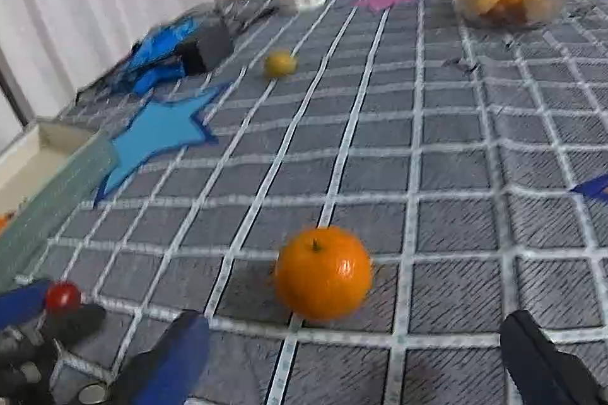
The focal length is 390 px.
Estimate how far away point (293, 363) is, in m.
0.14
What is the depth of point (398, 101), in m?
0.26
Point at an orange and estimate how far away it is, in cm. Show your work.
Position in the image: (323, 272)
Endpoints: (292, 312), (355, 236)
Size in the image = sqrt((355 - 292)**2 + (312 - 236)**2) = 99 px
Real size ~ 3.7 cm
Distance from the camera = focal length * real size / size in the image = 390 * 3.7 / 99 = 14.6 cm
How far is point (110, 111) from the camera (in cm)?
38.2
